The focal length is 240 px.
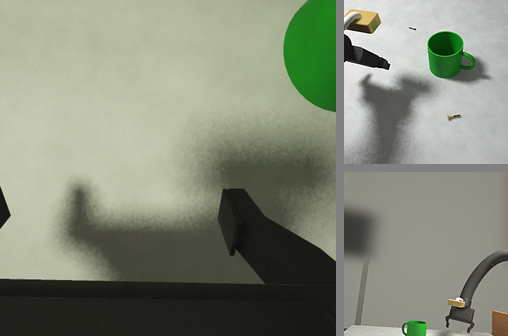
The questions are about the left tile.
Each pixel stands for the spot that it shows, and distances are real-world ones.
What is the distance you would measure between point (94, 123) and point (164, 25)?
0.262 ft

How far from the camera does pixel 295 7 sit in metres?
0.174

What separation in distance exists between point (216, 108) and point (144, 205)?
0.081 m

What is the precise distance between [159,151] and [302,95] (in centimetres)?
10.7

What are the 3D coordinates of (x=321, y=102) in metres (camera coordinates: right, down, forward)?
(0.102, -0.044, 0.170)

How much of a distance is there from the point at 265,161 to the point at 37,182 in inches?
5.98

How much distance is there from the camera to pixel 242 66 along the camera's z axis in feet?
0.553

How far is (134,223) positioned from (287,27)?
169 millimetres

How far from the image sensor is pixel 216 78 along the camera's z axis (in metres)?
0.166

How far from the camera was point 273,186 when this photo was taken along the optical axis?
172 millimetres

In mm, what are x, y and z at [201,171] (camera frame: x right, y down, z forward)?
(22, 2, 164)

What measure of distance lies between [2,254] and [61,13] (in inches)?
6.20

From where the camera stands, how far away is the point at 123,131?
157mm

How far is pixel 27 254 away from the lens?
0.147 meters

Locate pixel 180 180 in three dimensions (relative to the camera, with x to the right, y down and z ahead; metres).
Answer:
(0.008, 0.008, 0.162)

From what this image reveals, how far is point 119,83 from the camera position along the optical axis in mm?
156

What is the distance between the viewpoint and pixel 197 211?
16.4cm

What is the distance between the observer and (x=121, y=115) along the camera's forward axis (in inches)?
6.15
